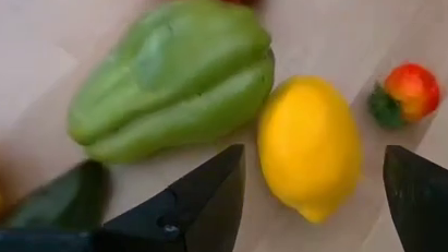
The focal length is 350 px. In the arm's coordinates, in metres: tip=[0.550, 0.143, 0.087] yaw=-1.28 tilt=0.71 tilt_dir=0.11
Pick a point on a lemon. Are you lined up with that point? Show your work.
Lemon: at (309, 141)
Where the gripper would land if it went straight down: (277, 182)
Error right in the image: about 0.012 m
Error up in the image: about 0.016 m
Image right, in the arm's axes = (cos(yaw), sin(yaw)) = (cos(-1.28), sin(-1.28)) = (0.287, -0.958)
Image up, in the arm's axes = (-sin(yaw), cos(yaw)) = (0.958, 0.287)
Move = error right * image right + error up * image up = 0.012 * (0.287, -0.958) + 0.016 * (0.958, 0.287) = (0.019, -0.007) m
Target = tip + move = (0.550, 0.143) + (0.019, -0.007) = (0.569, 0.136) m
Distance to move = sqrt(0.019^2 + (-0.007)^2) = 0.02025 m
Lined up (within 0.02 m)? 0.02025 >= 0.02, so no
